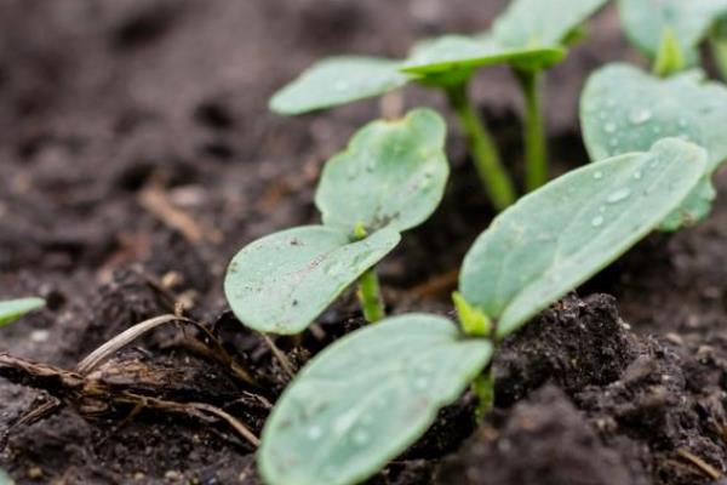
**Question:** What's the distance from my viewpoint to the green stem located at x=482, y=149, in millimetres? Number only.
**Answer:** 375

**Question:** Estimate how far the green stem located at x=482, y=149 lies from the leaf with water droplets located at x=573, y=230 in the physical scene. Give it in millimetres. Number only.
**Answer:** 112

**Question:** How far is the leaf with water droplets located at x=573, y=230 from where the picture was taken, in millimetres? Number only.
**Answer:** 266

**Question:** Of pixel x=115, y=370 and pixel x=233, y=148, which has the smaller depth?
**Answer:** pixel x=115, y=370

